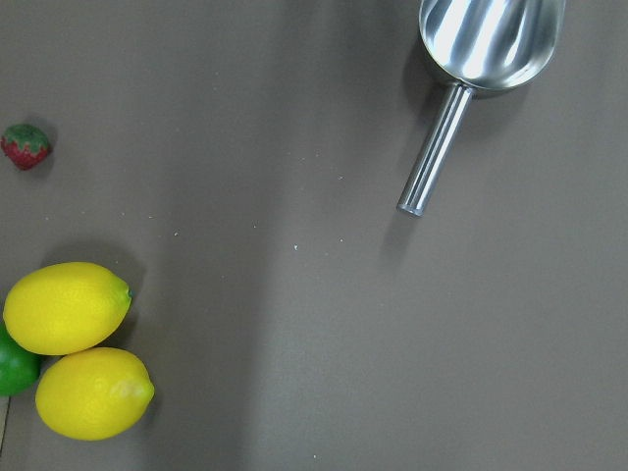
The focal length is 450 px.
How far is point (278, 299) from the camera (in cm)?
36.8
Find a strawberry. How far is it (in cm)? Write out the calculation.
Position in the image: (25, 144)
Edge pixels: (10, 158), (39, 130)
Span in the image = sqrt((39 - 10)^2 + (158 - 130)^2) = 40 px
Physical span: about 2.9 cm
Distance = focal length * physical span / span in the image = 450 * 2.9 / 40 = 32.6 cm
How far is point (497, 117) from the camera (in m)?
0.351
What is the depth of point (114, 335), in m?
0.374
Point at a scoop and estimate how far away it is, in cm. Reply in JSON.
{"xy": [487, 46], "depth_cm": 32.6}
